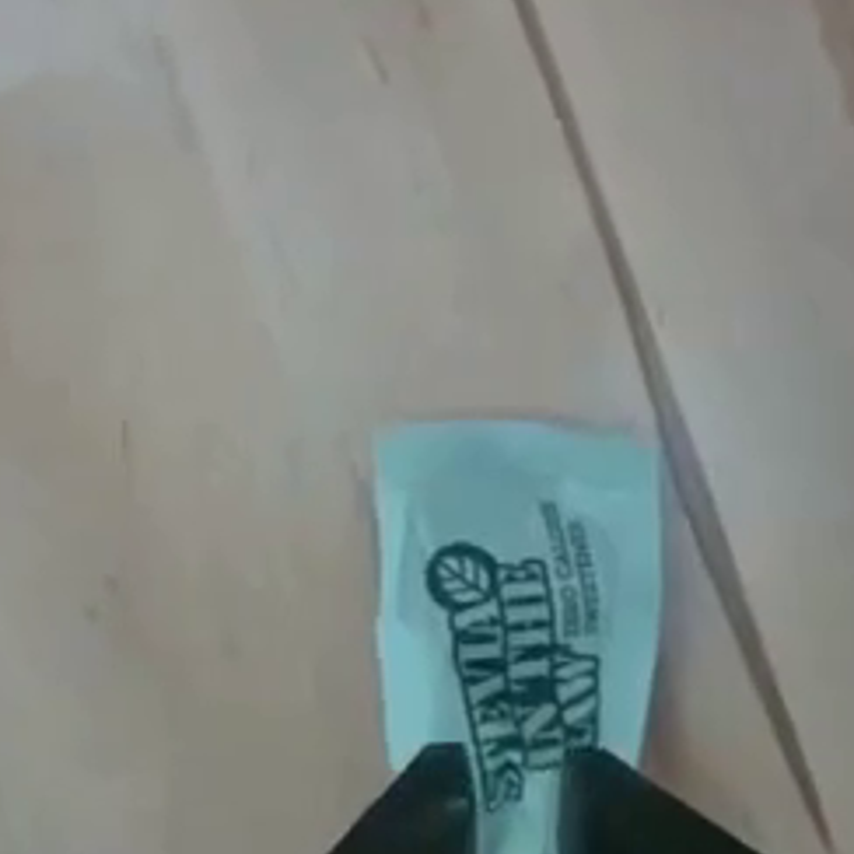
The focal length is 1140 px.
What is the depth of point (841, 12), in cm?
13.6
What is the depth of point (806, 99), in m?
0.136
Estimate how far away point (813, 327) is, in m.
0.137
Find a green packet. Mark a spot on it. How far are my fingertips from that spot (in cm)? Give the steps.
Where the fingertips would meet: at (521, 797), depth ≈ 11.0 cm
Green packet: at (519, 502), depth ≈ 13.5 cm
Ahead = object depth - fingertip depth = 13.5 - 11.0 = 2.5 cm
Right of the fingertips ≈ 0.2 cm
Down from the fingertips ≈ -3.1 cm
Distance = sqrt(ahead^2 + right^2 + down^2) = sqrt(2.5^2 + 0.2^2 + (-3.1)^2) = 4.0 cm
